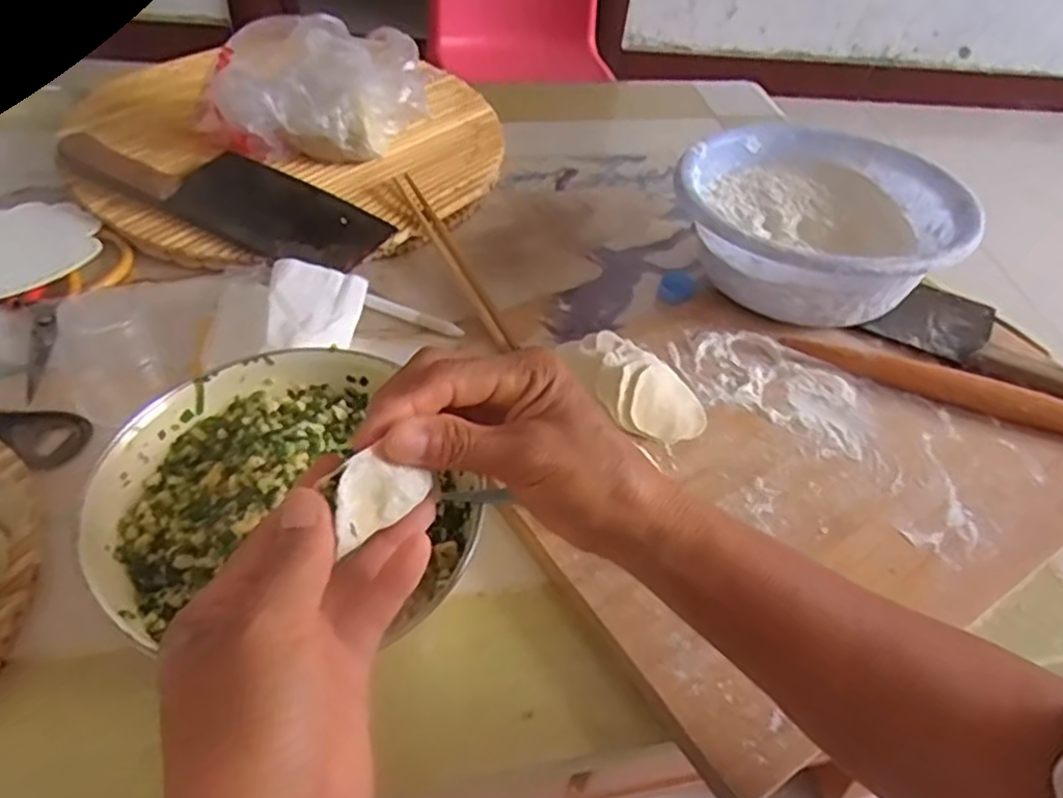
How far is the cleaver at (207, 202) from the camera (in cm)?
66.2
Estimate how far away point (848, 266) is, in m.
0.594
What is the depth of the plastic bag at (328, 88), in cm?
71.5
